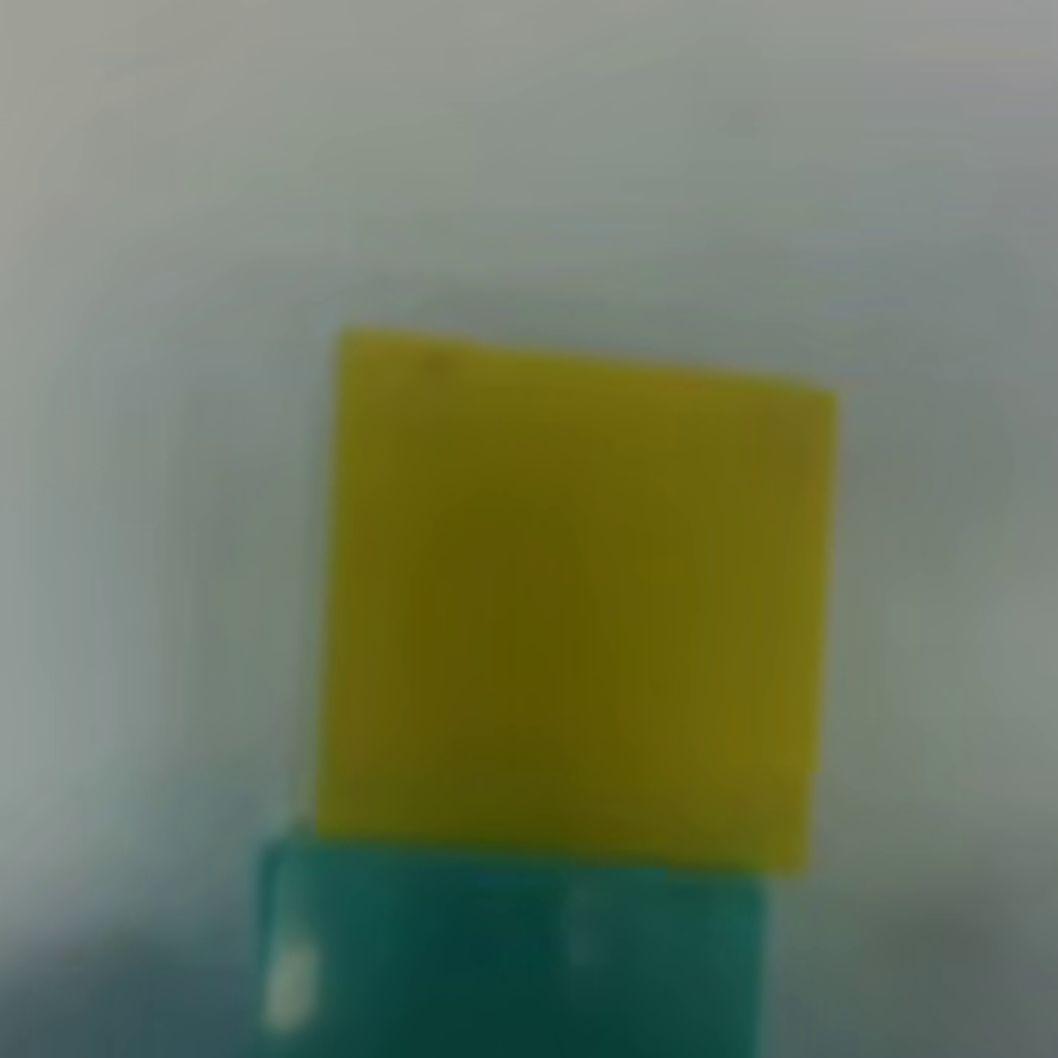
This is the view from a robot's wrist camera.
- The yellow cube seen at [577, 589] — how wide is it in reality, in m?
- Around 0.038 metres across.
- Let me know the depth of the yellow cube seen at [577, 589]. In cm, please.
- Close to 13.9 centimetres.
